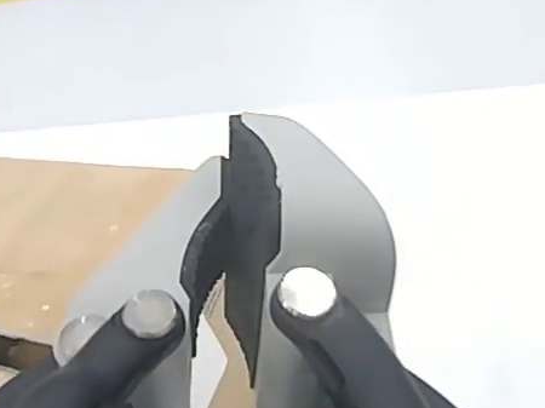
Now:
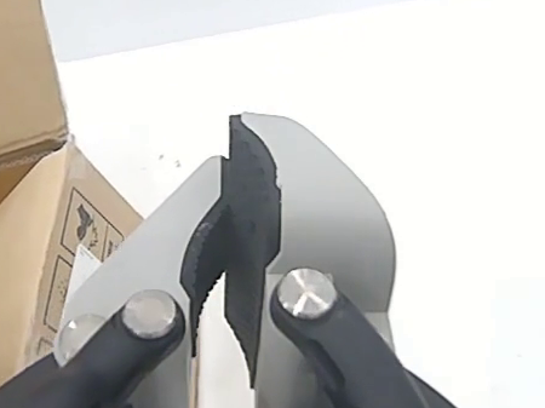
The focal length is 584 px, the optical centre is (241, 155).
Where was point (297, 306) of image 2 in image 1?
moved
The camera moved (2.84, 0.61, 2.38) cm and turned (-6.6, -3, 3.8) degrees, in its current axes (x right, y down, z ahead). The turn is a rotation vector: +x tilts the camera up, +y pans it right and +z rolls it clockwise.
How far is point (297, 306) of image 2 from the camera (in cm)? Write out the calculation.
Match in image 1: it moved, so can't triangulate
Depth ≈ 8.3 cm
